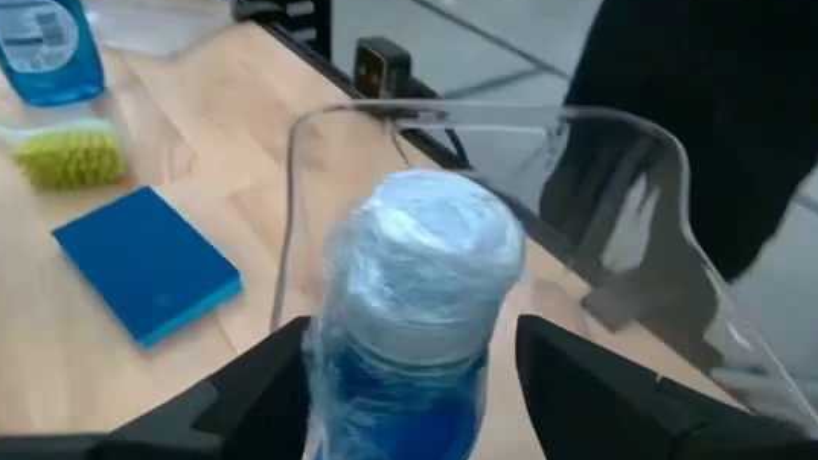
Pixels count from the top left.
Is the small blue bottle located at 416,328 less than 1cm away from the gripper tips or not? Nope
